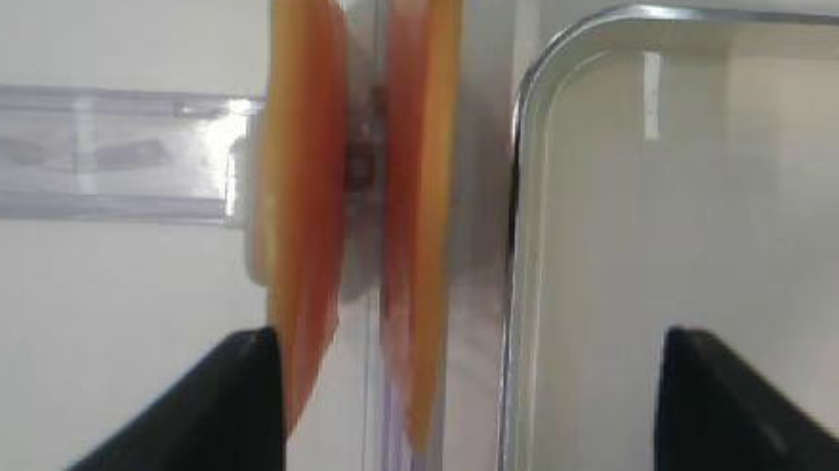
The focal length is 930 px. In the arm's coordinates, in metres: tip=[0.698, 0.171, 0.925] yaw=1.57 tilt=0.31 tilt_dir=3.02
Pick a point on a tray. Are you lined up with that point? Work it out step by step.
Tray: at (525, 119)
Where the gripper would land: (446, 224)
Offset right in the image ~ 0.021 m
Offset up in the image ~ 0.029 m
Image right, in the arm's axes = (cos(yaw), sin(yaw)) = (cos(1.57), sin(1.57)) = (0.001, 1.000)
Image up, in the arm's axes = (-sin(yaw), cos(yaw)) = (-1.000, 0.001)
Move = offset right * image right + offset up * image up = 0.021 * (0.001, 1.000) + 0.029 * (-1.000, 0.001) = (-0.029, 0.021) m
New position = tip + move = (0.698, 0.171) + (-0.029, 0.021) = (0.669, 0.192) m
Length of the move = sqrt((-0.029)**2 + 0.021**2) = 0.036 m
Lined up (within 0.02 m)? 0.036 >= 0.02, so no
